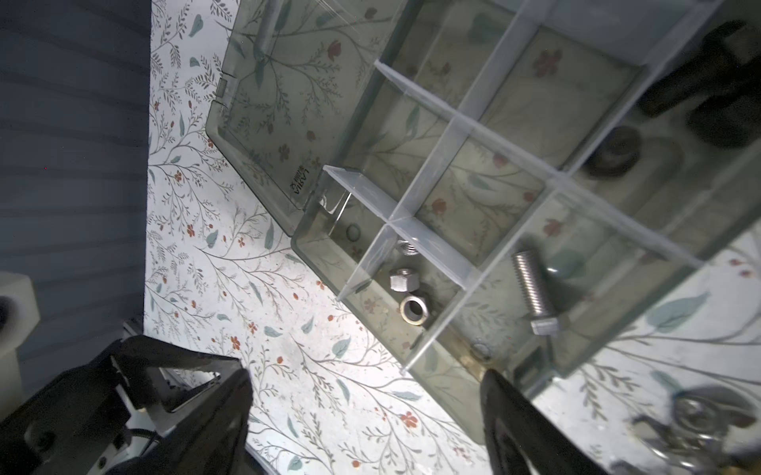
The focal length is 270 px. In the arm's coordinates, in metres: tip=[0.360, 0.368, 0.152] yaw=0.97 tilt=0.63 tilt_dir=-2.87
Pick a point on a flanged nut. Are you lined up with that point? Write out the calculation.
Flanged nut: at (405, 279)
Spot straight below the gripper: (449, 285)
Gap right in the image ≈ -0.028 m
Gap up in the image ≈ 0.007 m
Image right, in the arm's axes = (cos(yaw), sin(yaw)) = (cos(0.97), sin(0.97)) = (0.565, 0.825)
Image up, in the arm's axes = (-sin(yaw), cos(yaw)) = (-0.825, 0.565)
Move = gap right × image right + gap up × image up = -0.028 × (0.565, 0.825) + 0.007 × (-0.825, 0.565) = (-0.022, -0.019) m
Goal = tip + move = (0.360, 0.368) + (-0.022, -0.019) = (0.338, 0.349) m
Distance to move = √((-0.022)² + (-0.019)²) = 0.029 m
Lined up (within 0.02 m)? 0.029 ≥ 0.02, so no
